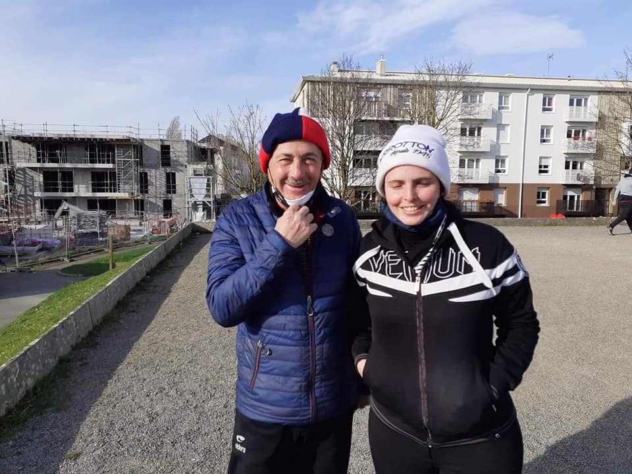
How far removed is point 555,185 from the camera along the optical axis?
42000mm

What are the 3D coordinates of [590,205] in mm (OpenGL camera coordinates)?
(26117, 3041, -42688)

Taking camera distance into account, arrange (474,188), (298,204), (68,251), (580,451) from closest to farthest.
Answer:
1. (298,204)
2. (580,451)
3. (68,251)
4. (474,188)

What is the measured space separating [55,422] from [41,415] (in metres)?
0.22

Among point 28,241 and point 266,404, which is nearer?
point 266,404

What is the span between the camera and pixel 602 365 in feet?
15.9

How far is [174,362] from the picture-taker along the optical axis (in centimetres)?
512

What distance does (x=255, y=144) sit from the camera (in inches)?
1113

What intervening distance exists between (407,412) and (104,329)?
5.63 meters

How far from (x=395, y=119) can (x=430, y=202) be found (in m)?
31.5

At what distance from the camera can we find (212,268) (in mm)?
1878

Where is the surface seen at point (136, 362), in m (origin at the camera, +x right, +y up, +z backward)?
(-2.04, -1.43, -5.11)

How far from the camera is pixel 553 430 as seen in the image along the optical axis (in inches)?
139

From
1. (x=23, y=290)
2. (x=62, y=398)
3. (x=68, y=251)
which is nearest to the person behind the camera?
(x=62, y=398)

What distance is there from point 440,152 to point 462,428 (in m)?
1.06

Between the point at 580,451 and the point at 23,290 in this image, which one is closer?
the point at 580,451

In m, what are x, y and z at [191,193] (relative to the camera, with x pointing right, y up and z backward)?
(-10.38, 3.59, -37.28)

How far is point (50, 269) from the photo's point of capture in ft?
57.6

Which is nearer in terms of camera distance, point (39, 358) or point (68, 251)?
point (39, 358)

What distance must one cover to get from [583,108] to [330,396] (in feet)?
159

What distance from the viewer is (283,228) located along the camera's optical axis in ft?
5.67

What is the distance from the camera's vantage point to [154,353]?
5418 millimetres

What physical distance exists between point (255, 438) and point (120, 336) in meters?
4.77
